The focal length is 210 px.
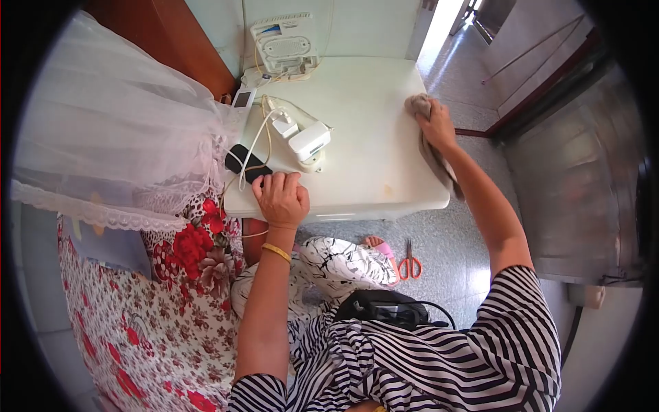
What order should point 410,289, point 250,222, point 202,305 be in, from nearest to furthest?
point 202,305
point 250,222
point 410,289

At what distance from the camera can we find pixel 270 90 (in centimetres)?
42.3

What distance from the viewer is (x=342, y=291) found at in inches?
19.49

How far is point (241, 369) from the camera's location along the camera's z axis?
0.194 metres

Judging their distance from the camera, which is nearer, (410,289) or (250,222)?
(250,222)

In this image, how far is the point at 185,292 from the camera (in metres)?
0.373

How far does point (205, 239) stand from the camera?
385 millimetres

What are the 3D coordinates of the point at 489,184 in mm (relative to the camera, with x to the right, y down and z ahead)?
(261, -43, 273)

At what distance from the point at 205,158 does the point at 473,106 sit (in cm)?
133.7

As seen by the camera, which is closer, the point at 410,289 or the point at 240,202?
the point at 240,202

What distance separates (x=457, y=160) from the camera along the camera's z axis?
318 mm

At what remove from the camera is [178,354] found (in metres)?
0.356

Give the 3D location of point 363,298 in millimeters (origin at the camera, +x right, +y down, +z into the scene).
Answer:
(65, 179, 395)

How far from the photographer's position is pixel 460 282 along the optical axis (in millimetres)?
808

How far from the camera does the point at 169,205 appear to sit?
1.283 feet

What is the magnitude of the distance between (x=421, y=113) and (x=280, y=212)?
0.348 meters

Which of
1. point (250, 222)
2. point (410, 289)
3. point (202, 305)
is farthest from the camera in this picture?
point (410, 289)

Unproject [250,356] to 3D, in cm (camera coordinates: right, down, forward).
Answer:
(-10.2, 18.5, 20.4)

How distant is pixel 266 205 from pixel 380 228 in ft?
1.980

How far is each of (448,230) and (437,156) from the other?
0.607m

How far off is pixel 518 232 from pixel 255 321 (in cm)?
41.1

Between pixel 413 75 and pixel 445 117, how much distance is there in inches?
7.04
